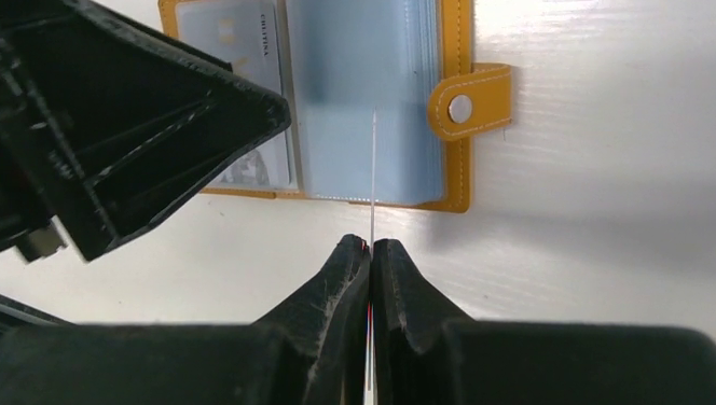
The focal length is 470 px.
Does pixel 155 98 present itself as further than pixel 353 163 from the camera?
No

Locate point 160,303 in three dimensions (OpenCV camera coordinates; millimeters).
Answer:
(-133, 68, 322)

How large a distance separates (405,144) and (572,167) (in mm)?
66

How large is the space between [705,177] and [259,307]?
0.750 feet

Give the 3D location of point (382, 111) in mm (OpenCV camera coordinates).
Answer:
(10, -38, 194)

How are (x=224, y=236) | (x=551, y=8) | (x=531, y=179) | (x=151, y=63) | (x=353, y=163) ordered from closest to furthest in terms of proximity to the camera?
(x=151, y=63), (x=551, y=8), (x=531, y=179), (x=353, y=163), (x=224, y=236)

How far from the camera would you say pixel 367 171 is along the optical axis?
205 mm

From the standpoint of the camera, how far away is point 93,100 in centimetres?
13.1

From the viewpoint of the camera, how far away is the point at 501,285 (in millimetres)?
203

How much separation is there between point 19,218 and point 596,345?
0.464ft

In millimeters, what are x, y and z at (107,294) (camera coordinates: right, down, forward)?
(-183, 67, 349)

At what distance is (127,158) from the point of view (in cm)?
14.2

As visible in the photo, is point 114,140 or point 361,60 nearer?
point 114,140

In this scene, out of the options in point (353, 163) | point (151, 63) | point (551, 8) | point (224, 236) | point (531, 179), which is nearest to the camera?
point (151, 63)

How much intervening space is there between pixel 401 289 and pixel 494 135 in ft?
0.358

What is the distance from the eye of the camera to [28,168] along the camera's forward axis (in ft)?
0.391

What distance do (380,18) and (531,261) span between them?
11.8 cm

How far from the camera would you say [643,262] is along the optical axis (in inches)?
6.80

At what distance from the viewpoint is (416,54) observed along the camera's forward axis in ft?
0.594

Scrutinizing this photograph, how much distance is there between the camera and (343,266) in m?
0.113

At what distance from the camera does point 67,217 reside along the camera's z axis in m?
0.128

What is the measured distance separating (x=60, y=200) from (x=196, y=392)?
0.382 feet

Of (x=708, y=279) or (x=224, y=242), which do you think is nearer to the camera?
(x=708, y=279)
